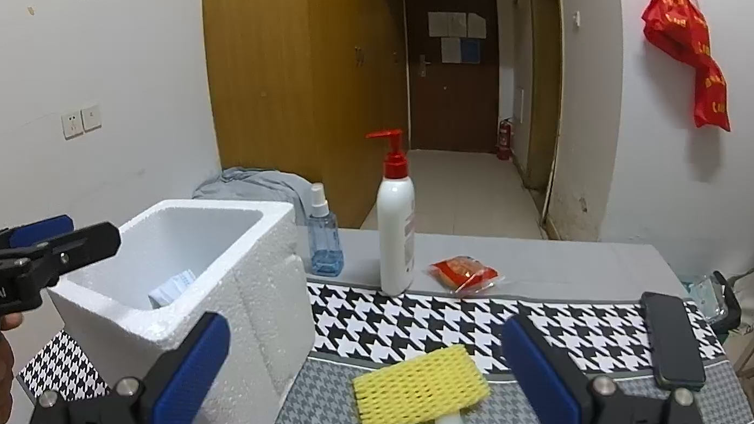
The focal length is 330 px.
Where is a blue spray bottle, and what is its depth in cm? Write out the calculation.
Location: (325, 251)
Opposite edges: (319, 183), (329, 276)
Span in the image = √((329 - 319)² + (276 - 183)²) = 94 px
Physical span ≈ 13.1 cm
Distance = focal length × physical span / span in the image = 330 × 13.1 / 94 = 46.0 cm
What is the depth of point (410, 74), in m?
3.522
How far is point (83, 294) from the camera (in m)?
0.165
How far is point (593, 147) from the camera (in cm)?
123.3
